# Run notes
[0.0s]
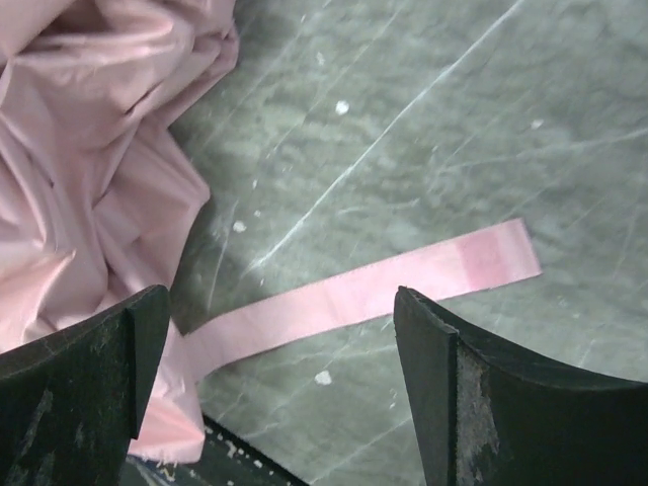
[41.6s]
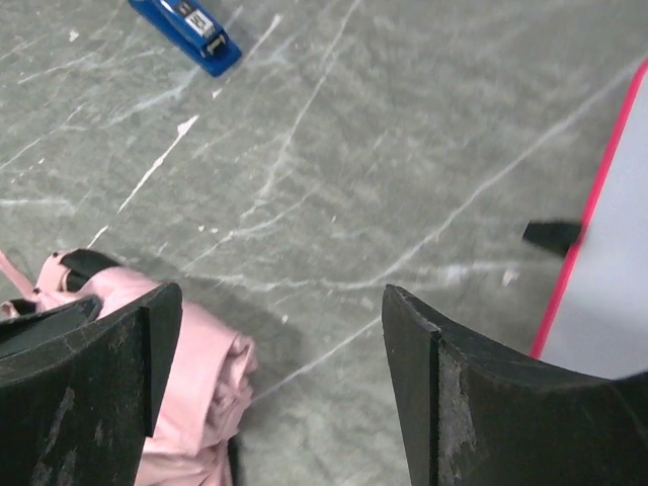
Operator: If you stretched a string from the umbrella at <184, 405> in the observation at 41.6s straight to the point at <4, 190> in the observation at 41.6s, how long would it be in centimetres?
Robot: About 27.9 cm, straight-line.
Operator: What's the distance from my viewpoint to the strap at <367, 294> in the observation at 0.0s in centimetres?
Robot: Roughly 25.4 cm from the viewpoint.
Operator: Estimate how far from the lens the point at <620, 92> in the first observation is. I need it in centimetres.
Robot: 20.5 cm, roughly.
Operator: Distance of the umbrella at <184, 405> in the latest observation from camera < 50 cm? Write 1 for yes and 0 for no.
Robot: 1
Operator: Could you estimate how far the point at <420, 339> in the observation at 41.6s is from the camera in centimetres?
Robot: Roughly 10.3 cm from the viewpoint.
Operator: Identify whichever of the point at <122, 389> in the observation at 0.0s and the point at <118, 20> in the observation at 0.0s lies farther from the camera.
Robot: The point at <118, 20> in the observation at 0.0s, I'd say.
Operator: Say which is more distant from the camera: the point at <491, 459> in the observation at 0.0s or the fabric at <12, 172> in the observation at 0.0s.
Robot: The fabric at <12, 172> in the observation at 0.0s, by depth.
